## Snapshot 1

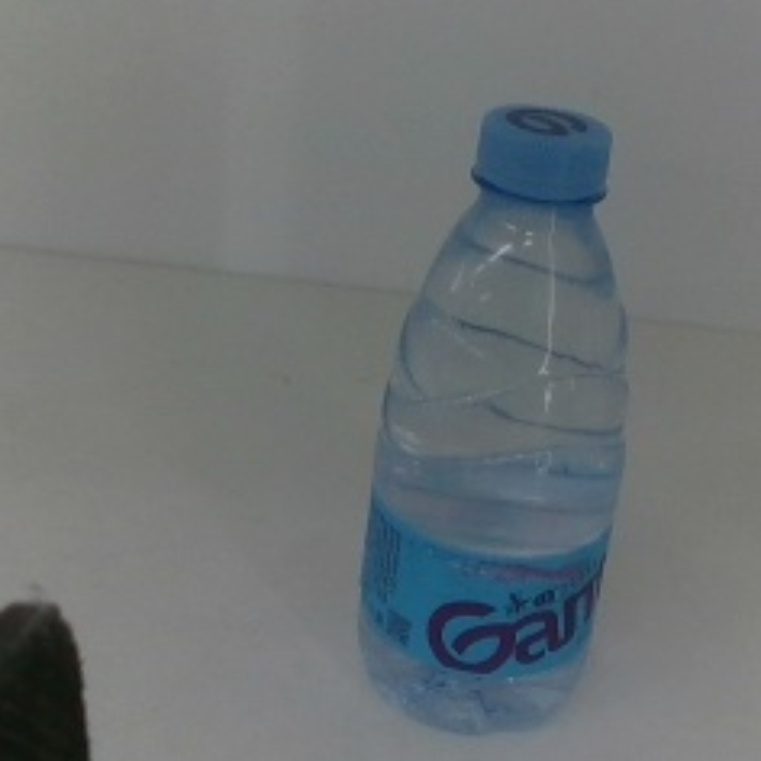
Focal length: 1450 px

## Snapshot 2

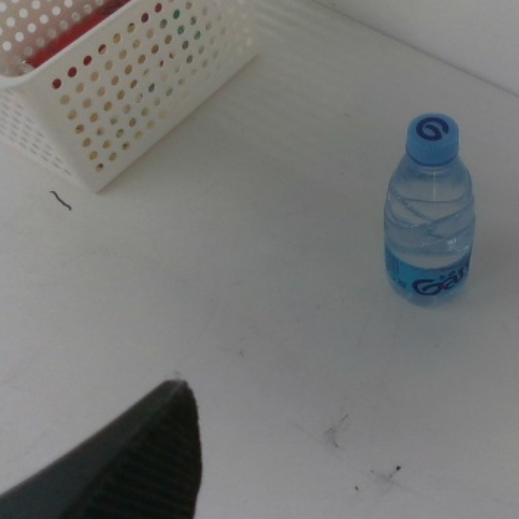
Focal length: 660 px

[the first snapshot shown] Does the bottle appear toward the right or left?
Right
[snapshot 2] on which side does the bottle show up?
Right
